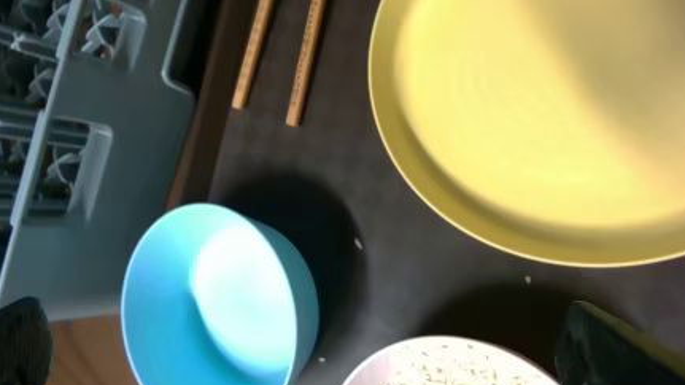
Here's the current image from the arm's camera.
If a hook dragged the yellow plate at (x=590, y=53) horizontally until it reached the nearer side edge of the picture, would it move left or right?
right
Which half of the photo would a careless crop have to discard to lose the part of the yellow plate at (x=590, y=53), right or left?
right
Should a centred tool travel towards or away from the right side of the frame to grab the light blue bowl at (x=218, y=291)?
away from
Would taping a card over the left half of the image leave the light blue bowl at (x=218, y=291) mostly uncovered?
no
